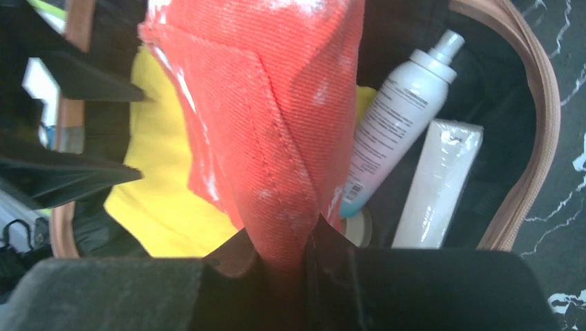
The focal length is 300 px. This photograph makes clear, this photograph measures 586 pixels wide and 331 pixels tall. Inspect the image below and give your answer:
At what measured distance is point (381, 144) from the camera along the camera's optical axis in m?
0.223

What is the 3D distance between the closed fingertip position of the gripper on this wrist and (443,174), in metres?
0.128

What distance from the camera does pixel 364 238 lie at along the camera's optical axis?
26.6cm

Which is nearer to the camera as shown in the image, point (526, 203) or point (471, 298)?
point (471, 298)

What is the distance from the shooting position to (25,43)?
239 mm

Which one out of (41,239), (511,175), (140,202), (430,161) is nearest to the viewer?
(511,175)

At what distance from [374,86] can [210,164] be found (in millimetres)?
163

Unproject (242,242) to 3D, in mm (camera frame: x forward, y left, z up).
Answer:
(91, 16, -22)

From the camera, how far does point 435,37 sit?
0.198m

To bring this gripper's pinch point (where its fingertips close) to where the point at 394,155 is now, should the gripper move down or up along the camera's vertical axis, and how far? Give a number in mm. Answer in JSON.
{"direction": "up", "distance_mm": 29}

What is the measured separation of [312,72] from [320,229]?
0.168ft

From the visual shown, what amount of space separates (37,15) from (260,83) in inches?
10.43

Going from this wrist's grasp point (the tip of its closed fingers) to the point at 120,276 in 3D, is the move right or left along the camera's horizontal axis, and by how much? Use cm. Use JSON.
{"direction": "left", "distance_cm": 1.7}

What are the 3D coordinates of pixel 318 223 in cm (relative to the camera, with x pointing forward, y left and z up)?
(10.6, -0.9, -2.0)

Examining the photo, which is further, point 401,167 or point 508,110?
point 401,167

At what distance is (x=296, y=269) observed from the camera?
0.301ft

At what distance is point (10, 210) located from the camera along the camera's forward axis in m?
0.624

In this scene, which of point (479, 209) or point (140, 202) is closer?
point (479, 209)

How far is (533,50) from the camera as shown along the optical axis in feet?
0.489

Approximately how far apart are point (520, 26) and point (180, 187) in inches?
12.97

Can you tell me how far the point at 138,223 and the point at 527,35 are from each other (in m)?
0.393

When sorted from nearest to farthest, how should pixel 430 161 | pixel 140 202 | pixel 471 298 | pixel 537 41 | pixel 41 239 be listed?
pixel 471 298
pixel 537 41
pixel 430 161
pixel 140 202
pixel 41 239

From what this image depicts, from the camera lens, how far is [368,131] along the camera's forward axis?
0.754 feet

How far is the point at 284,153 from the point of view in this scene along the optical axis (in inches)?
3.25

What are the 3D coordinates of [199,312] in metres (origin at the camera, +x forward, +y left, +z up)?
(0.037, 0.012, -0.018)

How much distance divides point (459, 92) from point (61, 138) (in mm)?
394

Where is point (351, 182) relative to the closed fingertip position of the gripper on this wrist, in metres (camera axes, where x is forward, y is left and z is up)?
(0.086, -0.047, 0.008)
